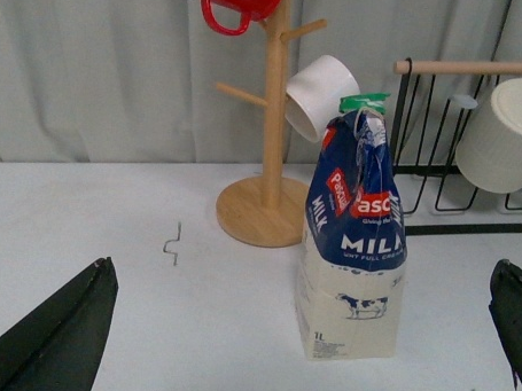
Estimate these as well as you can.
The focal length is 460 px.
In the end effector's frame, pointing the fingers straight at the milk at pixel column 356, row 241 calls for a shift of 57 millimetres to the right and 120 millimetres down.
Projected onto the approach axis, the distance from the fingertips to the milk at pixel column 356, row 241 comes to 154 millimetres.
